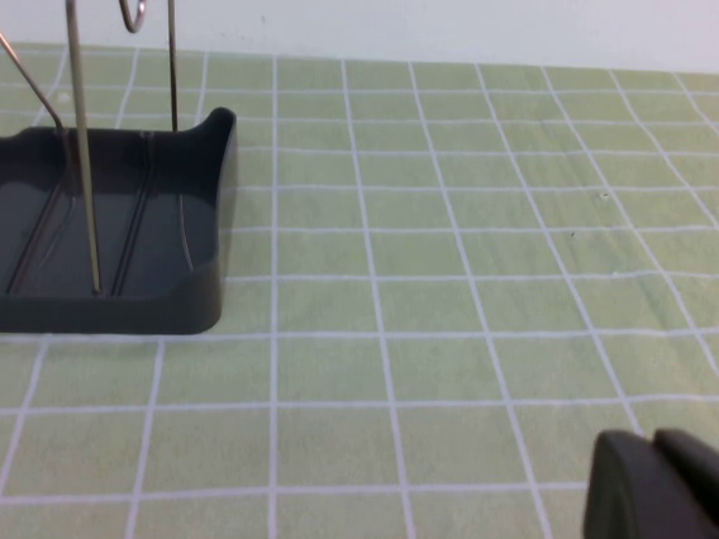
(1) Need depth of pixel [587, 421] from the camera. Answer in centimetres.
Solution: 34.8 centimetres
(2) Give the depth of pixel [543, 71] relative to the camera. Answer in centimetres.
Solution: 63.6 centimetres
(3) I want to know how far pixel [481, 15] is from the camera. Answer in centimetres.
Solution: 60.7 centimetres
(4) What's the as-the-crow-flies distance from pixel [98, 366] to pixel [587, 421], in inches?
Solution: 8.7 inches
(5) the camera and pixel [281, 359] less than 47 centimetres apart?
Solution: Yep
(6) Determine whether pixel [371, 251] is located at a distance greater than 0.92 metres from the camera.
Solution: Nope
